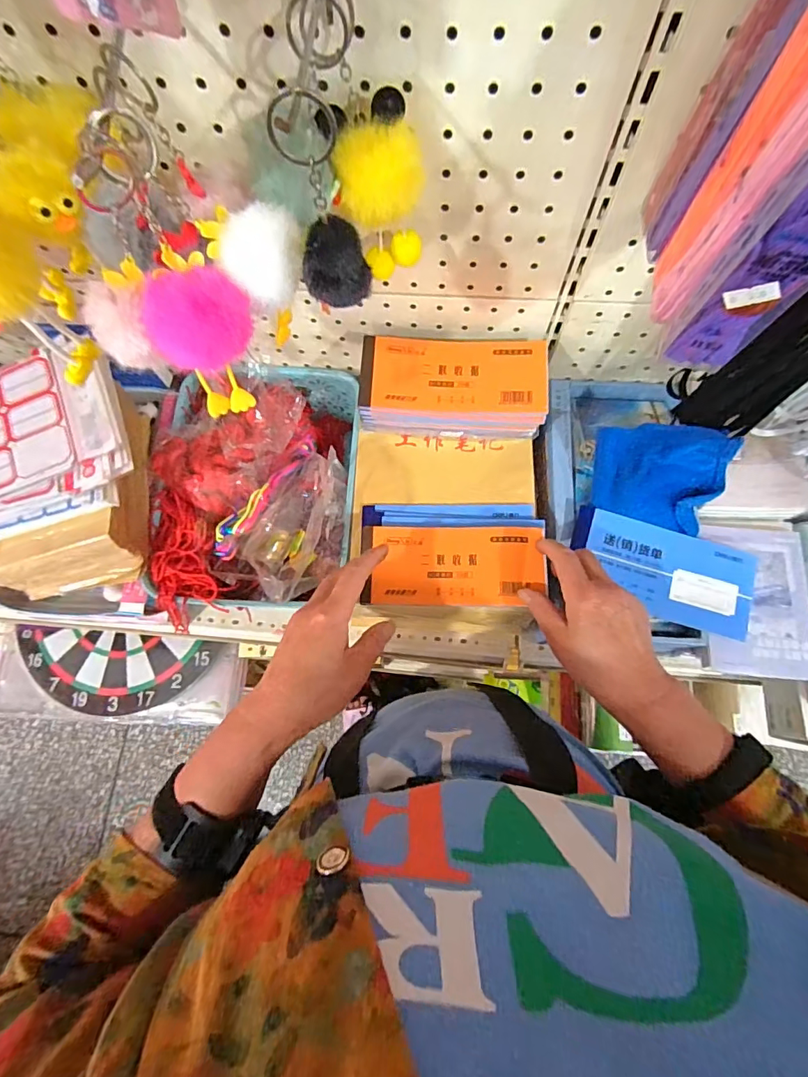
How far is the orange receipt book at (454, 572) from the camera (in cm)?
45.7
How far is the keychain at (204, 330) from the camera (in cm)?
28.6
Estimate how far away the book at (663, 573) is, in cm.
46.2
